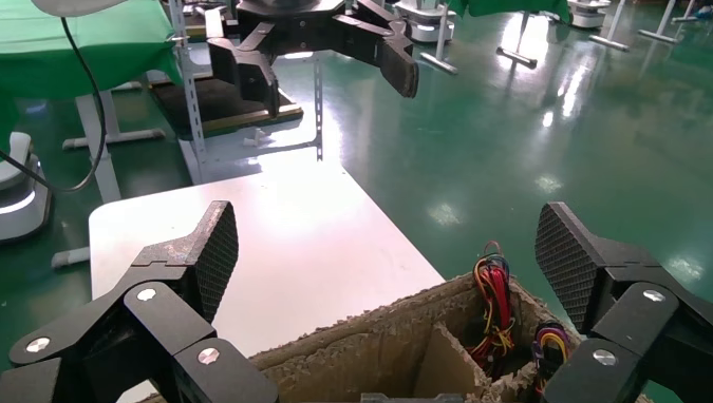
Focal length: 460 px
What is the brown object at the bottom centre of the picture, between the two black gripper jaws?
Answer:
It is an open cardboard box with rough, torn edges.
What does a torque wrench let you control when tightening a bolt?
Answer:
How much turning force is applied
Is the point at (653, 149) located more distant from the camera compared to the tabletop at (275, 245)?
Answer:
Yep
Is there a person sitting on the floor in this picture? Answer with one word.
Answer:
No
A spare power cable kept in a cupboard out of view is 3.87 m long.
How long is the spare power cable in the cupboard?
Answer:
The spare power cable is 3.87 m long.
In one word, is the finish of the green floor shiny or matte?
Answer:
Shiny
